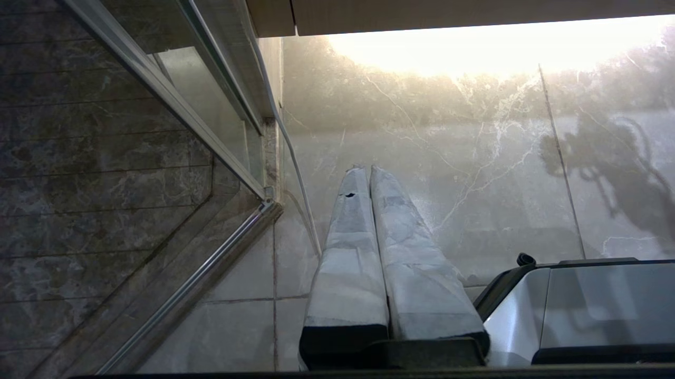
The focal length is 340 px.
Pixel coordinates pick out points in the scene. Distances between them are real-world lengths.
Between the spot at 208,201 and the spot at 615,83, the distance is 66.5 cm.
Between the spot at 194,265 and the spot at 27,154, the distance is 31.4 cm.
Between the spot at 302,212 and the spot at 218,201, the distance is 11.9 cm.
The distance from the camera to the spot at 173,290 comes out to 44.4 cm.
